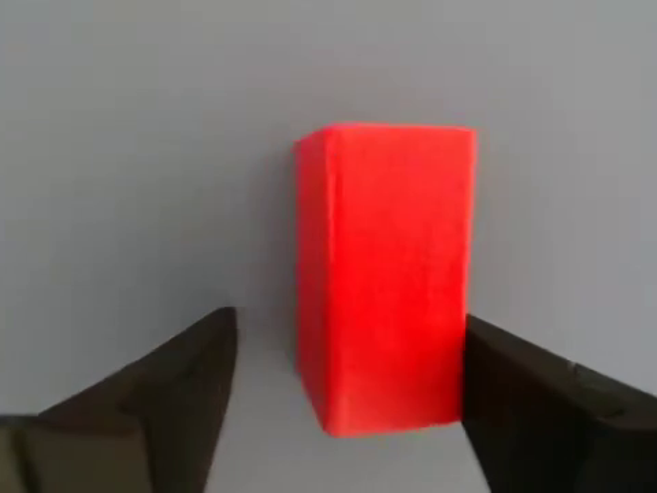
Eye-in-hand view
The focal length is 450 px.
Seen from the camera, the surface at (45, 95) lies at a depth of 86 millimetres.
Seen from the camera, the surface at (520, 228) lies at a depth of 122 millimetres.
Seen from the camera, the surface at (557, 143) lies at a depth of 122 millimetres.
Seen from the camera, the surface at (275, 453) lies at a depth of 110 millimetres.
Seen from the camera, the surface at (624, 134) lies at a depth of 128 millimetres.
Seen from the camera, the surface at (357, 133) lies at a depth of 74 millimetres.
